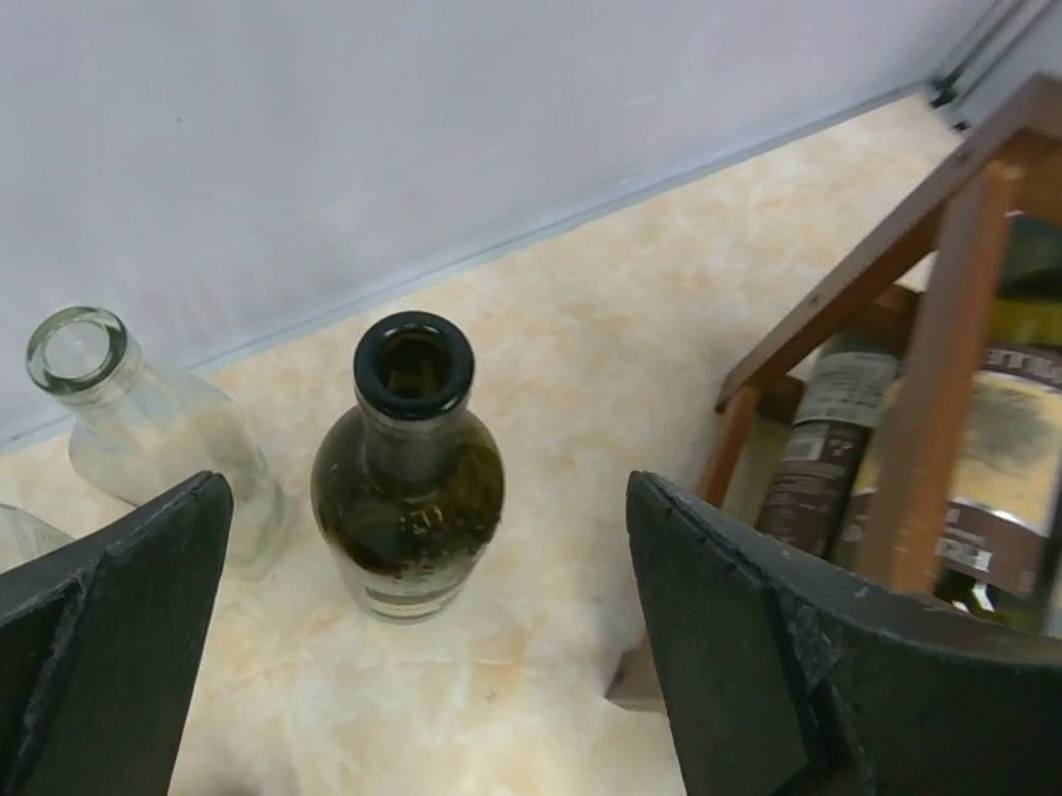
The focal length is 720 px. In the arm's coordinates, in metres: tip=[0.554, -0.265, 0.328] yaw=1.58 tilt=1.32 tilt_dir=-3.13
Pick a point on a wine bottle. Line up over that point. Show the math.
Wine bottle: at (407, 465)
Spot straight below the gripper: (426, 656)
Gap right in the image ≈ -0.006 m
Gap up in the image ≈ 0.025 m
Image right, in the arm's axes = (cos(yaw), sin(yaw)) = (cos(1.58), sin(1.58)) = (-0.009, 1.000)
Image up, in the arm's axes = (-sin(yaw), cos(yaw)) = (-1.000, -0.009)
Move = gap right × image right + gap up × image up = -0.006 × (-0.009, 1.000) + 0.025 × (-1.000, -0.009) = (-0.025, -0.006) m
New position = tip + move = (0.554, -0.265) + (-0.025, -0.006) = (0.529, -0.271) m
Length of the move = √((-0.025)² + (-0.006)²) = 0.026 m
Lined up before the move (within 0.02 m)? 0.026 ≥ 0.02, so no
